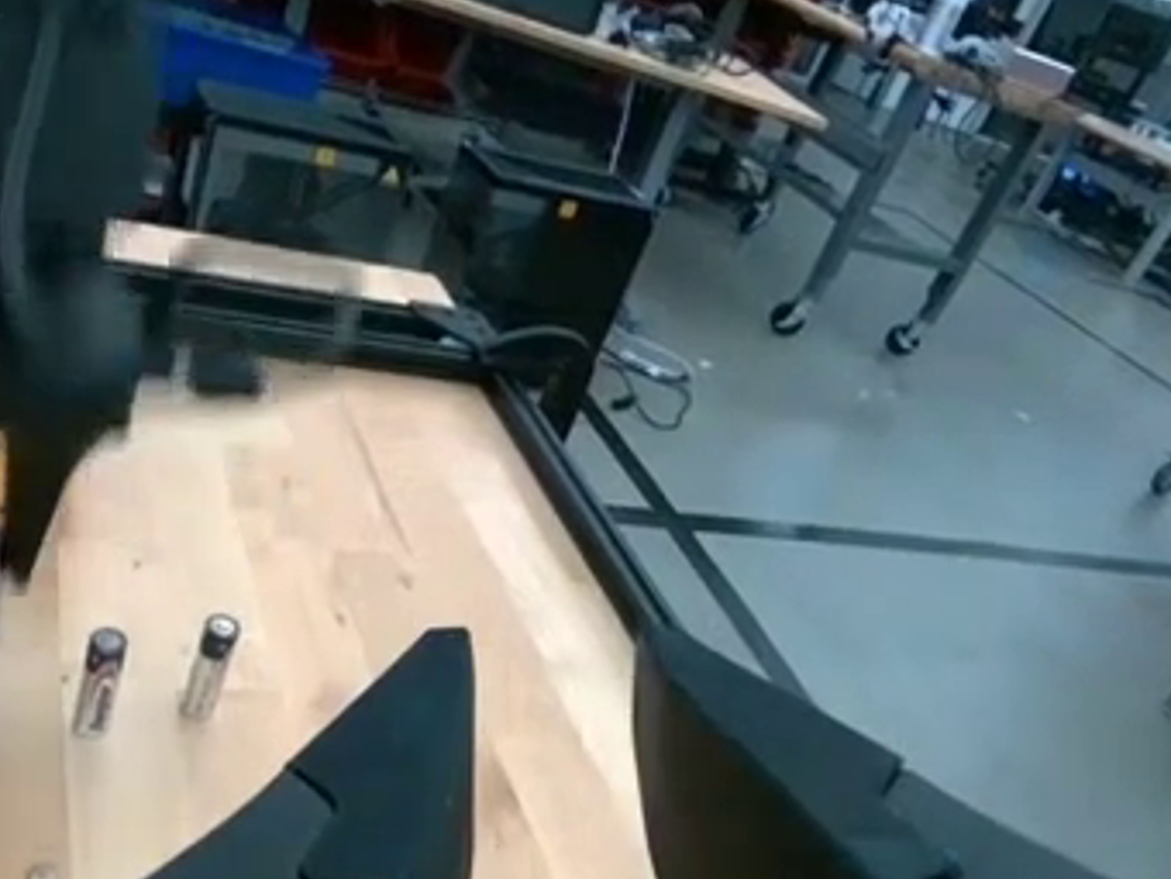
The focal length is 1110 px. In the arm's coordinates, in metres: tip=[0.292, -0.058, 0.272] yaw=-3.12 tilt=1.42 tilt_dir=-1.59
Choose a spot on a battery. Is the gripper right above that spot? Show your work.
Battery: at (218, 632)
Spot straight below the gripper: below the picture
Gap right in the picture ≈ -0.042 m
Gap up in the picture ≈ 0.267 m
Picture right, in the arm's axes = (cos(yaw), sin(yaw)) = (cos(-3.12), sin(-3.12)) = (-1.000, -0.022)
Picture up, in the arm's axes = (-sin(yaw), cos(yaw)) = (0.022, -1.000)
Move = gap right × picture right + gap up × picture up = -0.042 × (-1.000, -0.022) + 0.267 × (0.022, -1.000) = (0.048, -0.266) m
Goal = tip + move = (0.292, -0.058) + (0.048, -0.266) = (0.340, -0.324) m
Length of the move = √(0.048² + (-0.266)²) = 0.270 m
Lined up (within 0.02 m)? 0.270 ≥ 0.02, so no
